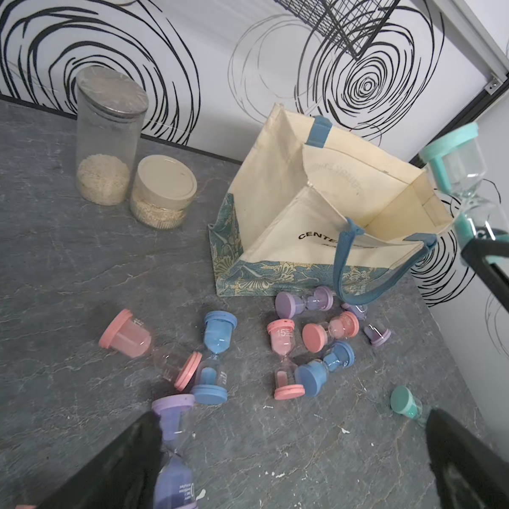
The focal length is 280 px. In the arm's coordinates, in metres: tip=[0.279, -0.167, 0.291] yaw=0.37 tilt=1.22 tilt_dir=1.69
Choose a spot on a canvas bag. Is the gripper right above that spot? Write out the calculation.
Canvas bag: at (285, 177)
Spot straight below the gripper: (134, 472)
Gap right in the picture ≈ 0.048 m
Gap up in the picture ≈ 0.257 m
Picture right, in the arm's axes = (cos(yaw), sin(yaw)) = (cos(0.37), sin(0.37)) = (0.932, 0.362)
Picture up, in the arm's axes = (-sin(yaw), cos(yaw)) = (-0.362, 0.932)
Move = gap right × picture right + gap up × picture up = 0.048 × (0.932, 0.362) + 0.257 × (-0.362, 0.932) = (-0.048, 0.257) m
Target = tip + move = (0.279, -0.167) + (-0.048, 0.257) = (0.231, 0.090) m
Length of the move = √((-0.048)² + 0.257²) = 0.261 m
Lined up (within 0.02 m)? 0.261 ≥ 0.02, so no
